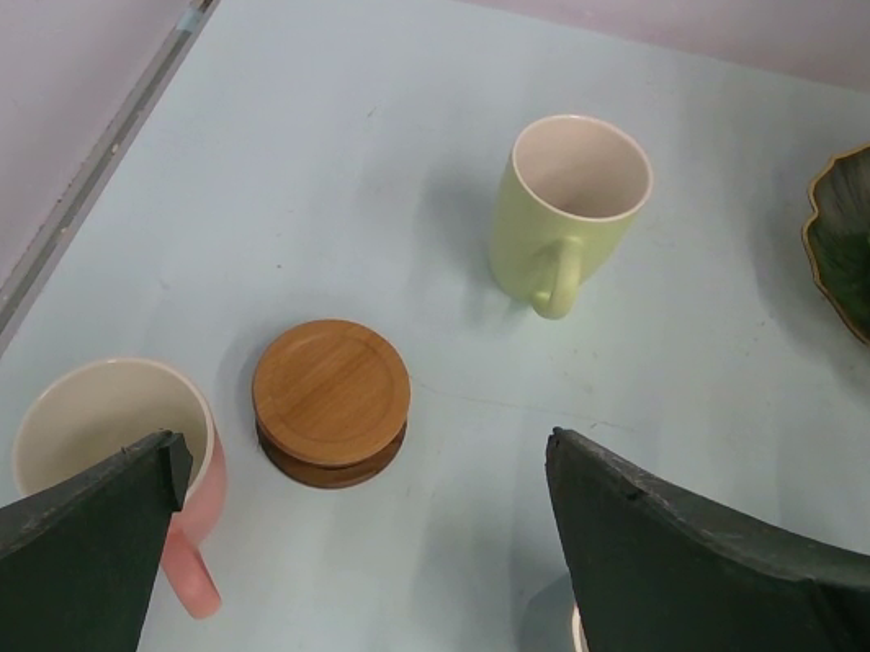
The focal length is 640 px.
Width of the yellow-green mug @ (579, 177) please. (Unit: meters) 0.074 meters
